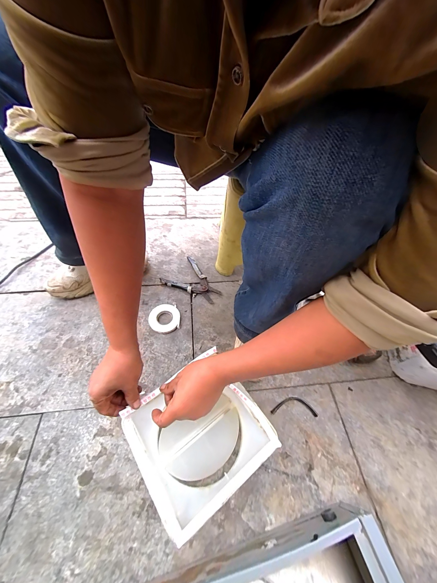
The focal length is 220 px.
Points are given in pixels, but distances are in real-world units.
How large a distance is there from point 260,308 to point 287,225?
0.624ft

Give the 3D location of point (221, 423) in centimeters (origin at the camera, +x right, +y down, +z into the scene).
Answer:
(0.6, 25.0, 41.6)

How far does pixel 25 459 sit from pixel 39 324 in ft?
0.947

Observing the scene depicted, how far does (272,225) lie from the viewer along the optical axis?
0.660 feet

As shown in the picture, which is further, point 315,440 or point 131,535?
point 315,440

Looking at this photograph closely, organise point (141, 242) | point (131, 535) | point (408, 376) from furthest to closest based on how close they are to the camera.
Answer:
point (408, 376) → point (131, 535) → point (141, 242)

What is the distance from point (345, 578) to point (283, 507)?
109 millimetres

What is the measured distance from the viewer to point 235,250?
0.583 m

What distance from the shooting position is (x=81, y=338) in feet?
1.763

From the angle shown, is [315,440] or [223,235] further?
[223,235]

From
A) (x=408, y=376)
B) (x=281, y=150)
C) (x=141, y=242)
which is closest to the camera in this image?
(x=281, y=150)

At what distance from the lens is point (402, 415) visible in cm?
46.7

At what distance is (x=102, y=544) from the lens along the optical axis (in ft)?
1.147

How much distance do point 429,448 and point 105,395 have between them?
61.7cm

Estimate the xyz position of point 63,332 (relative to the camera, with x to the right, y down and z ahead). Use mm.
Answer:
(-385, 101, 545)

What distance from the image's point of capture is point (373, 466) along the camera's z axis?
1.369 ft

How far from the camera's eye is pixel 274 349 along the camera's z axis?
0.269 m

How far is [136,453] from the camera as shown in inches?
13.16

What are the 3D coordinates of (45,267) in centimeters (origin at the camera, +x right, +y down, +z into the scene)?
(-51.8, -7.2, 65.6)

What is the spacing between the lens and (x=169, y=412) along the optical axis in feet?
1.010

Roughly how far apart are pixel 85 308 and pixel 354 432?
0.689 meters

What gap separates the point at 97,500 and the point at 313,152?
577mm
